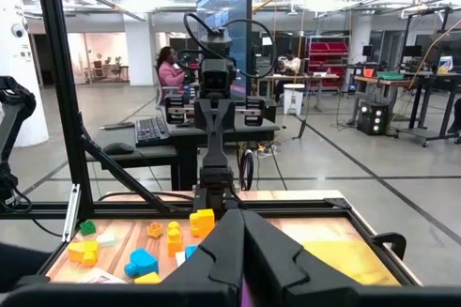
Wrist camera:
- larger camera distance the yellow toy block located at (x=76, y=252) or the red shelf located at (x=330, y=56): The red shelf.
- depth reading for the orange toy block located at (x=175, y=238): 70.2 cm.
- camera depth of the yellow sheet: 66.4 cm.
